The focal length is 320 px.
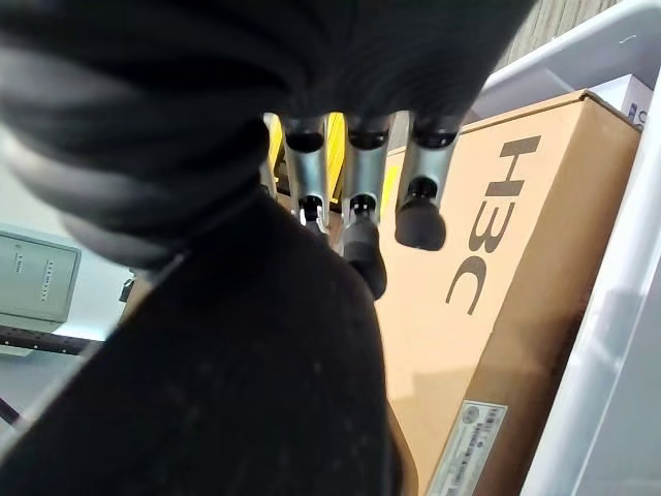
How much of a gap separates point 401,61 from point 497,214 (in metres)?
0.29

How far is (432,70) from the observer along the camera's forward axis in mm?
72

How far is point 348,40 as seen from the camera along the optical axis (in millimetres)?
62

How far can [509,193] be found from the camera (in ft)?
1.00

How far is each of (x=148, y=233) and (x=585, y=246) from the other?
13.33 inches

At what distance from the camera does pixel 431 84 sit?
0.08m

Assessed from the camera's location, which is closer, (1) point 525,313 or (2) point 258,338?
(2) point 258,338

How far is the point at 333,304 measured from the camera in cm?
6.6

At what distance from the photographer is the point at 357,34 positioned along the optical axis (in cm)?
6.1

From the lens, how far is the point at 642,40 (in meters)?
0.30

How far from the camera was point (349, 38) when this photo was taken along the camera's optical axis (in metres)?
0.06

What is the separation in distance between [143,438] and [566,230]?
33.3 centimetres

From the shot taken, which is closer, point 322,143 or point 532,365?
point 322,143

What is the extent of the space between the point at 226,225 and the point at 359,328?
34mm

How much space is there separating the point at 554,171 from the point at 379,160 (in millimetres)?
235

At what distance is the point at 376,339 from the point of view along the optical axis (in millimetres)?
71

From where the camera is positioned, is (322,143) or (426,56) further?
(322,143)

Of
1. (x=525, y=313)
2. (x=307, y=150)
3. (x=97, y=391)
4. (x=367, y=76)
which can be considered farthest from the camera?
(x=525, y=313)

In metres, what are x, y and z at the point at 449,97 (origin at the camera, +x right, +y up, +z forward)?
(0.034, 0.042, 0.082)

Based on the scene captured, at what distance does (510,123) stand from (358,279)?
336 millimetres

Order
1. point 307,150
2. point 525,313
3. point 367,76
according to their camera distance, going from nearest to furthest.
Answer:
1. point 367,76
2. point 307,150
3. point 525,313

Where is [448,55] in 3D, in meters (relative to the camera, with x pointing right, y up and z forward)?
(0.028, 0.044, 0.069)

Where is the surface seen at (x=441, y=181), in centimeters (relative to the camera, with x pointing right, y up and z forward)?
(4.7, 3.1, 12.1)
